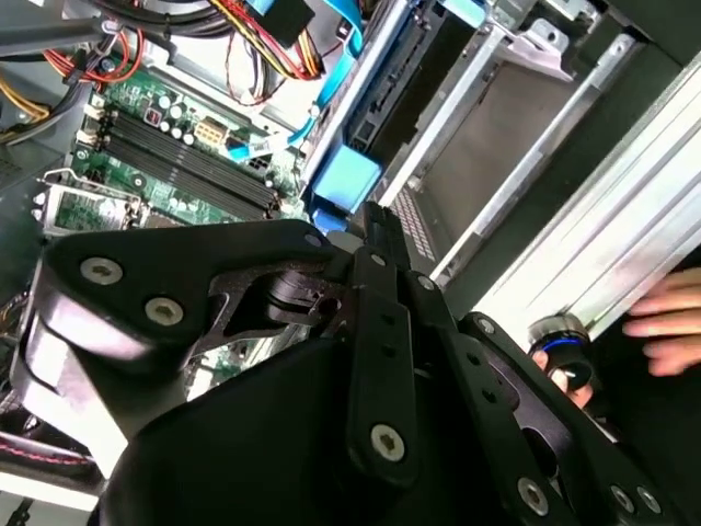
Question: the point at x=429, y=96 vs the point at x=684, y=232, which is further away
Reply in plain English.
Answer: Given the point at x=429, y=96 and the point at x=684, y=232, the farther one from the lens is the point at x=684, y=232.

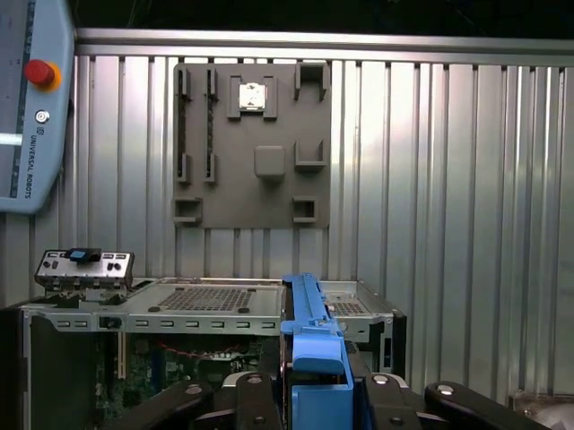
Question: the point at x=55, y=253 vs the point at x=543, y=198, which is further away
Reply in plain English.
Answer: Given the point at x=55, y=253 and the point at x=543, y=198, the farther one from the lens is the point at x=543, y=198.

